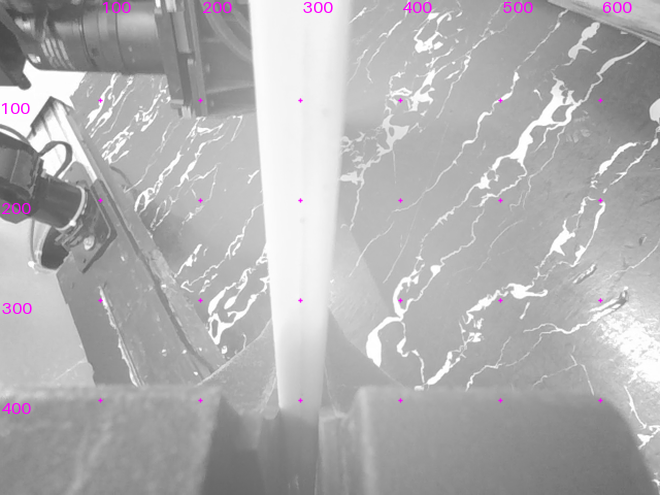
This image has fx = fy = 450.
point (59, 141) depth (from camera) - 66.5 centimeters
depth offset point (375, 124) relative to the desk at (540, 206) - 9.2 centimeters
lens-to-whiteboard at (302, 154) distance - 4.9 centimeters
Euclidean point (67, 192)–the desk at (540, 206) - 54.1 centimeters
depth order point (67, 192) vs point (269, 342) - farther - point (67, 192)
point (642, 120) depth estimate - 27.8 centimeters
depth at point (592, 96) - 29.7 centimeters
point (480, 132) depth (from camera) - 33.0 centimeters
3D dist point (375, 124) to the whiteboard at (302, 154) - 35.0 centimeters
